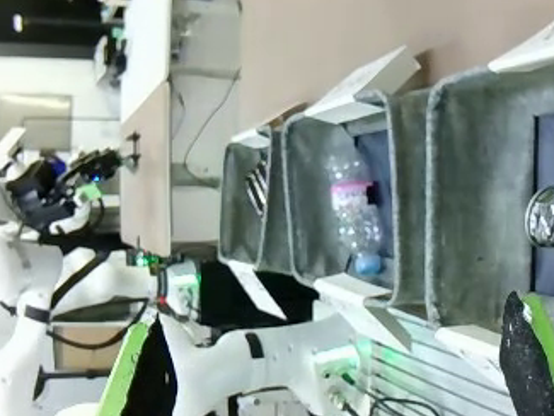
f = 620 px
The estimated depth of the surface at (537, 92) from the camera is 50 centimeters.
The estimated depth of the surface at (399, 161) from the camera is 58 centimeters.
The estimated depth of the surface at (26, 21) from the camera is 559 centimeters.
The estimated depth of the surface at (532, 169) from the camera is 52 centimeters.
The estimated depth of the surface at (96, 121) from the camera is 600 centimeters.
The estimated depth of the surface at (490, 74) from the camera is 45 centimeters.
